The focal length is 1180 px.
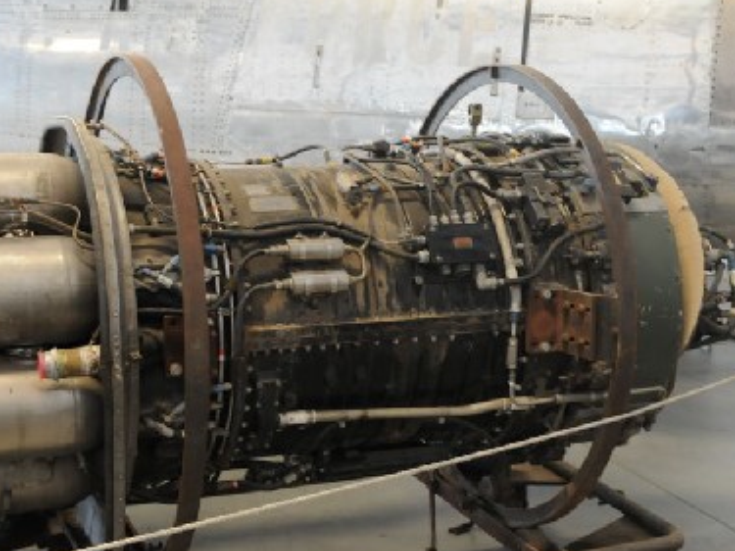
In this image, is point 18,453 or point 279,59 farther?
point 279,59

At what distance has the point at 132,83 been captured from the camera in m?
6.14

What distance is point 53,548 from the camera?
386 cm

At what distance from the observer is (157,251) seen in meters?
3.47

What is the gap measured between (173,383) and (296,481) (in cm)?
60

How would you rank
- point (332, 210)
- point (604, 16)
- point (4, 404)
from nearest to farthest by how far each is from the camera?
1. point (4, 404)
2. point (332, 210)
3. point (604, 16)

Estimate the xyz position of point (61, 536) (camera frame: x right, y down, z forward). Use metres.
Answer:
(-0.99, 0.84, 3.82)

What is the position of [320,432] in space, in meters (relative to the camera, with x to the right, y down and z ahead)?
(-0.15, 0.48, 3.63)

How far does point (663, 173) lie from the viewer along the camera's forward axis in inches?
164

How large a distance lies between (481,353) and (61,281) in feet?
4.31

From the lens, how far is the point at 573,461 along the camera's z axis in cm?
600

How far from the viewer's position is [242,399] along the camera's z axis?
135 inches

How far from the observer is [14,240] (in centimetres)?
330

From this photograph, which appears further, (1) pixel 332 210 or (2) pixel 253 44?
(2) pixel 253 44

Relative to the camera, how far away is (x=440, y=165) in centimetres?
404

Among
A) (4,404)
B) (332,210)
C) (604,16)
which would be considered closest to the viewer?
(4,404)

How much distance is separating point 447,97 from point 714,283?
1.27 metres

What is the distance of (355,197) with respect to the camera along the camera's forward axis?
12.4 ft

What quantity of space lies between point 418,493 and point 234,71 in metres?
2.33

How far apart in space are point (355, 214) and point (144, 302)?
736mm

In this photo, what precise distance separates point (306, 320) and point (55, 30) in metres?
3.37

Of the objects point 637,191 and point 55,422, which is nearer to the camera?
point 55,422

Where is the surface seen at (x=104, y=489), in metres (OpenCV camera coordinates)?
(-0.74, 0.60, 3.32)
